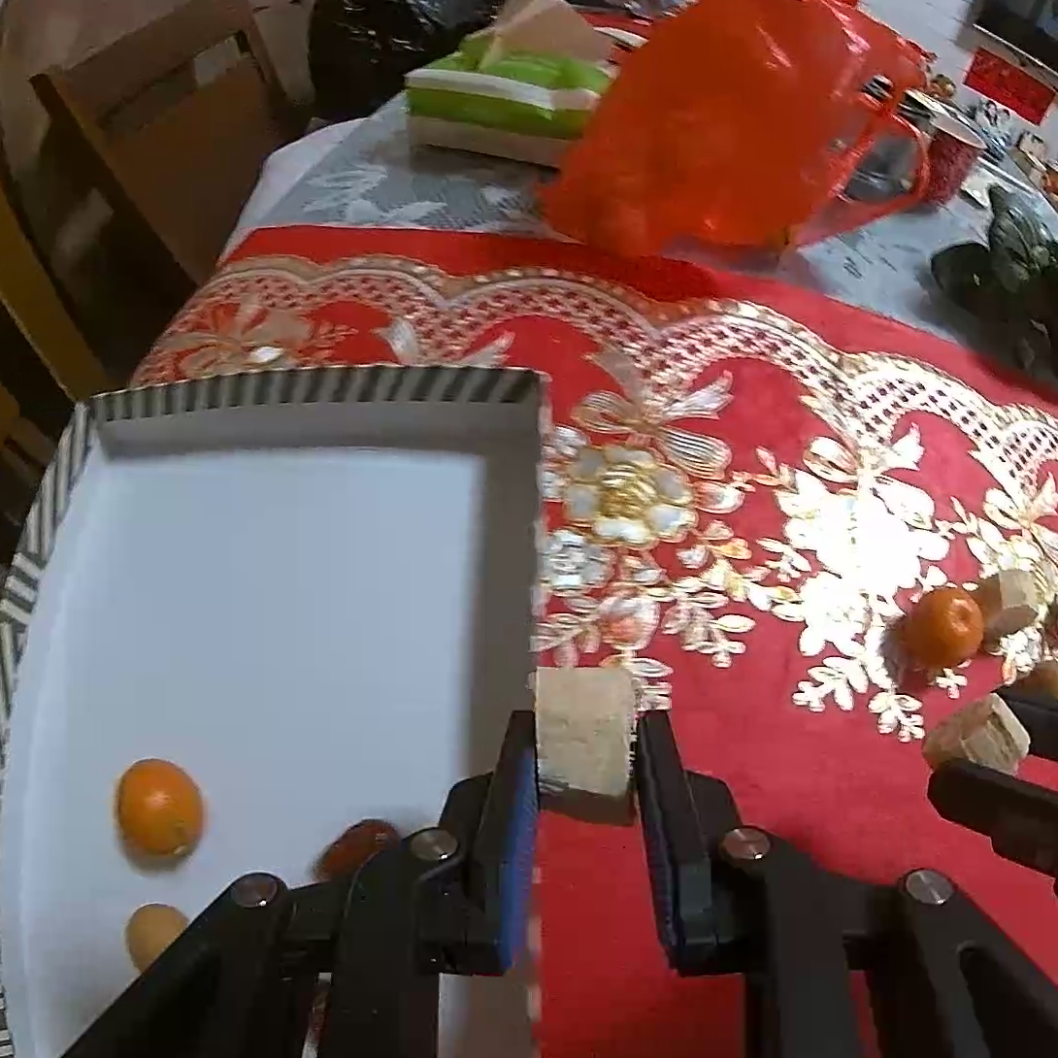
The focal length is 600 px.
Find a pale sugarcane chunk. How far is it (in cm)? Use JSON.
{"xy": [581, 732], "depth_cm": 11.0}
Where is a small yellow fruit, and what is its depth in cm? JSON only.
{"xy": [154, 930], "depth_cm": 13.0}
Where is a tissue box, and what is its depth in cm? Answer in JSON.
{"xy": [507, 89], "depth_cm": 30.6}
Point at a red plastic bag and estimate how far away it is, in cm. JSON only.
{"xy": [740, 115], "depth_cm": 22.3}
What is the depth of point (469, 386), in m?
0.218
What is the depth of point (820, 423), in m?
0.269
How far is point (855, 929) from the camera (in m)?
0.064
